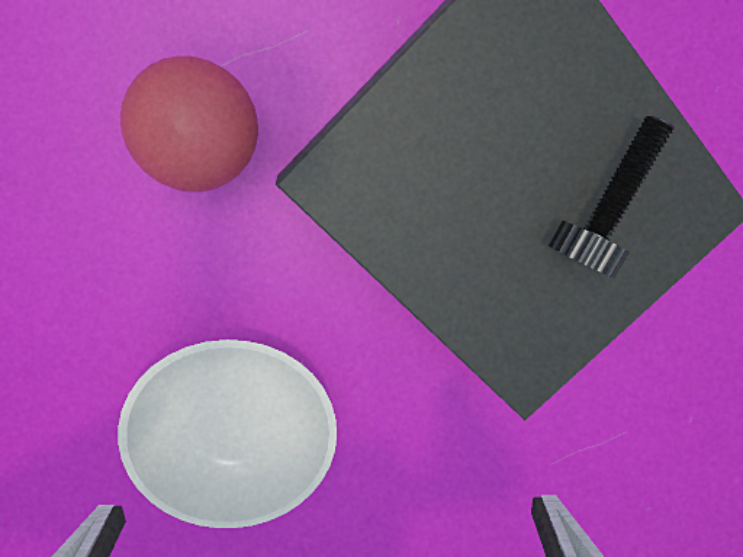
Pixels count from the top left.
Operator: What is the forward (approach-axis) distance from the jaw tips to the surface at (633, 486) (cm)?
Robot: Roughly 10.6 centimetres ahead of the tips.
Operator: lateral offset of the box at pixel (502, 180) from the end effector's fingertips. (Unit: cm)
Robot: I'd say 5.7 centimetres to the right.
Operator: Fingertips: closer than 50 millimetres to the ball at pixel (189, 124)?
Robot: No.
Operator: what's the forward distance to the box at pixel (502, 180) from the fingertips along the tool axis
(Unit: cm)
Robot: 8.7 centimetres or so.
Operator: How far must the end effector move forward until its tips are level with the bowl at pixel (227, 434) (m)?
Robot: Roughly 0.087 metres.
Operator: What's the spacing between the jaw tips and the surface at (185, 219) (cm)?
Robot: The fingertips are 12.5 centimetres from the surface at (185, 219).
